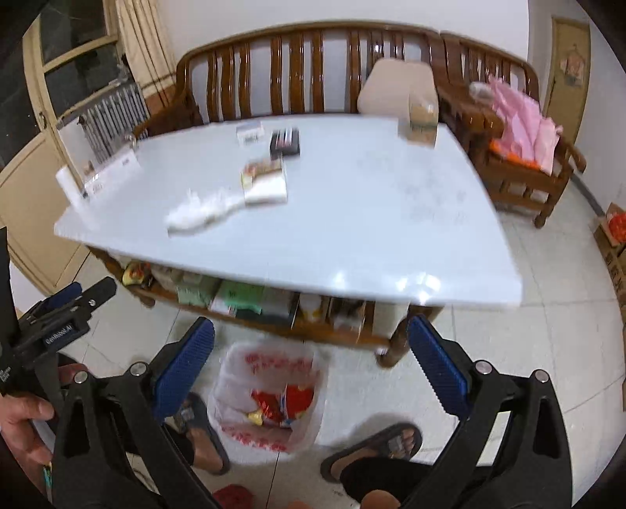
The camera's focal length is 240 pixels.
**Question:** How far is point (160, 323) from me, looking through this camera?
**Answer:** 77.8 centimetres

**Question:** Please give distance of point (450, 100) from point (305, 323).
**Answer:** 99.8 centimetres

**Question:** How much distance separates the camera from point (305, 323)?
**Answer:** 57.1 centimetres

